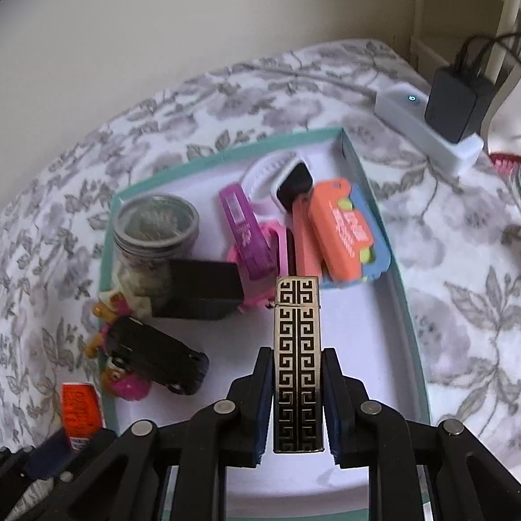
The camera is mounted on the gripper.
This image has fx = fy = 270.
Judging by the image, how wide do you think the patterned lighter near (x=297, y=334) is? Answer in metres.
0.018 metres
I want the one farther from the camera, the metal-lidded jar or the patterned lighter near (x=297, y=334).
The metal-lidded jar
